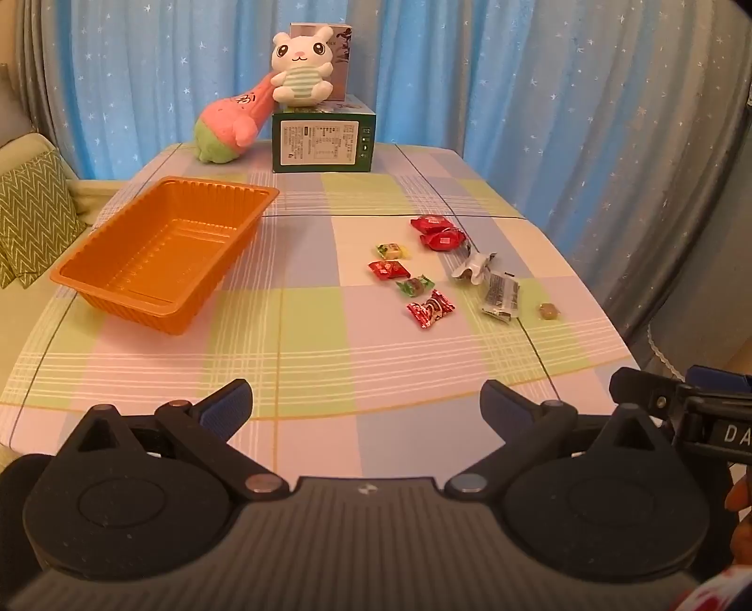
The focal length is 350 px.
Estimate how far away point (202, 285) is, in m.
0.344
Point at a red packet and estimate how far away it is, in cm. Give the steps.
Pixel: (387, 270)
Opposite edges: (372, 270), (406, 269)
Size in the image = sqrt((406 - 372)**2 + (270 - 269)**2) = 34 px
Actual size ~ 4.4 cm
Depth = focal length * actual size / size in the image = 350 * 4.4 / 34 = 45.3 cm
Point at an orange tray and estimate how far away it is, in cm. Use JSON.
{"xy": [150, 268], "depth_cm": 41.5}
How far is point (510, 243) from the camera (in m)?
0.559
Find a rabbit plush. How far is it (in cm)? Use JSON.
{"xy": [301, 60], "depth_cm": 56.2}
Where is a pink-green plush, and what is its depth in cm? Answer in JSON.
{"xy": [228, 126], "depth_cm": 62.5}
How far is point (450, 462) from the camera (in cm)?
27.5
